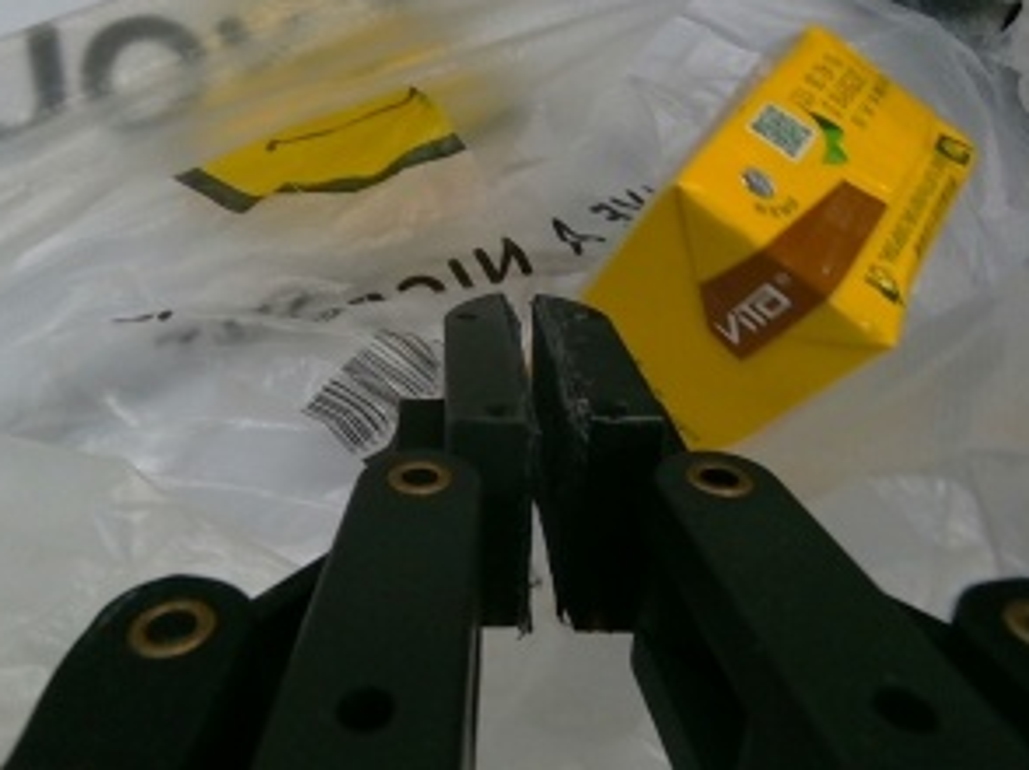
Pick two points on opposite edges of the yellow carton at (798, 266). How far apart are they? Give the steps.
Actual span ≈ 3.9 cm
Opposite edges: (683, 169), (891, 345)
Apparent span = √((891 − 683)² + (345 − 169)²) = 272 px
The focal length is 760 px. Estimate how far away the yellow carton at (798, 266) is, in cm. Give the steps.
Depth = focal length × actual span ÷ apparent span = 760 × 3.9 ÷ 272 = 10.9 cm
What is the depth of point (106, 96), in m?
0.23
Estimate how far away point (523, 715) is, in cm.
17.5
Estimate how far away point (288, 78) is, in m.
0.25
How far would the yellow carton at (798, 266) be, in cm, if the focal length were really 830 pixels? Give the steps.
Depth = focal length × actual span ÷ apparent span = 830 × 3.9 ÷ 272 = 11.9 cm
